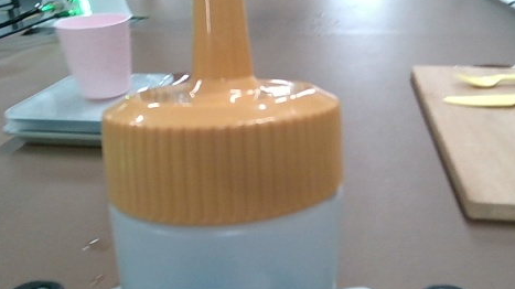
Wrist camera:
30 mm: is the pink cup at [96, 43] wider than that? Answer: yes
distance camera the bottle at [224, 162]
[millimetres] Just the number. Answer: 72
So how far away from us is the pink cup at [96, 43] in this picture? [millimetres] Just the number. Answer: 438
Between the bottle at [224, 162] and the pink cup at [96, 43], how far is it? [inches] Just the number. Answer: 16.4
